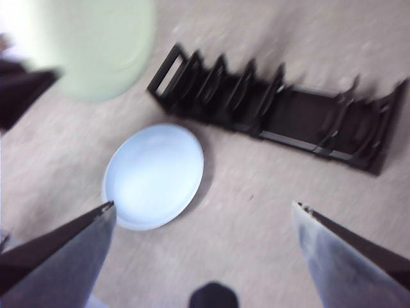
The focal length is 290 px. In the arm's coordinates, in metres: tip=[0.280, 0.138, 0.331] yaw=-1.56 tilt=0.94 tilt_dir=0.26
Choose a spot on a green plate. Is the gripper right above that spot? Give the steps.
Green plate: at (93, 45)
Where the gripper would land: (279, 284)
Error right in the image ≈ -0.154 m
Error up in the image ≈ 0.222 m
Image right, in the arm's axes = (cos(yaw), sin(yaw)) = (cos(-1.56), sin(-1.56)) = (0.011, -1.000)
Image up, in the arm's axes = (-sin(yaw), cos(yaw)) = (1.000, 0.011)
Move = error right * image right + error up * image up = -0.154 * (0.011, -1.000) + 0.222 * (1.000, 0.011) = (0.220, 0.156) m
New position = tip + move = (0.280, 0.138) + (0.220, 0.156) = (0.500, 0.294) m
Length of the move = sqrt(0.220^2 + 0.156^2) = 0.270 m
Lined up (within 0.02 m)? 0.270 >= 0.02, so no
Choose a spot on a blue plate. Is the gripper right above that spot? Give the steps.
Blue plate: at (153, 176)
Where the gripper would land: (279, 284)
Error right in the image ≈ -0.208 m
Error up in the image ≈ 0.186 m
Image right, in the arm's axes = (cos(yaw), sin(yaw)) = (cos(-1.56), sin(-1.56)) = (0.011, -1.000)
Image up, in the arm's axes = (-sin(yaw), cos(yaw)) = (1.000, 0.011)
Move = error right * image right + error up * image up = -0.208 * (0.011, -1.000) + 0.186 * (1.000, 0.011) = (0.184, 0.210) m
New position = tip + move = (0.280, 0.138) + (0.184, 0.210) = (0.464, 0.348) m
Length of the move = sqrt(0.184^2 + 0.210^2) = 0.279 m
Lined up (within 0.02 m)? 0.279 >= 0.02, so no
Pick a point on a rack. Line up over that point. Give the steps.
Rack: at (275, 106)
Where the gripper would land: (279, 284)
Error right in the image ≈ 0.026 m
Error up in the image ≈ 0.284 m
Image right, in the arm's axes = (cos(yaw), sin(yaw)) = (cos(-1.56), sin(-1.56)) = (0.011, -1.000)
Image up, in the arm's axes = (-sin(yaw), cos(yaw)) = (1.000, 0.011)
Move = error right * image right + error up * image up = 0.026 * (0.011, -1.000) + 0.284 * (1.000, 0.011) = (0.284, -0.023) m
New position = tip + move = (0.280, 0.138) + (0.284, -0.023) = (0.564, 0.115) m
Length of the move = sqrt(0.284^2 + (-0.023)^2) = 0.285 m
Already lined up (within 0.02 m)? 0.285 >= 0.02, so no
